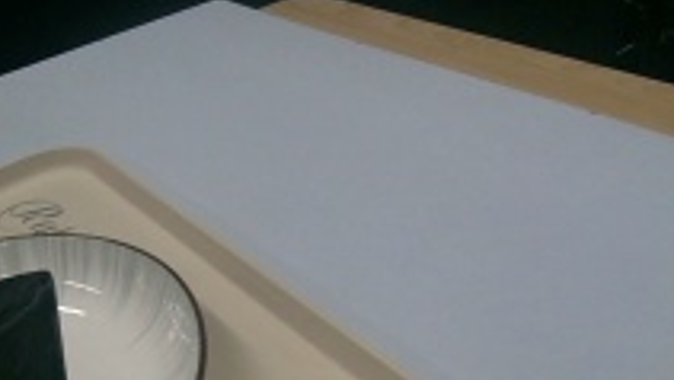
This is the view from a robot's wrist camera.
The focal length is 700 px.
Q: Tell me how far into the scene the spot at pixel (269,129) sits, measured from the camera. In centimetres, please.
A: ~43.3 cm.
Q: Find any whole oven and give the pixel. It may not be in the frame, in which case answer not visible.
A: not visible
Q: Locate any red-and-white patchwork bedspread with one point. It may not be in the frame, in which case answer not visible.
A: not visible
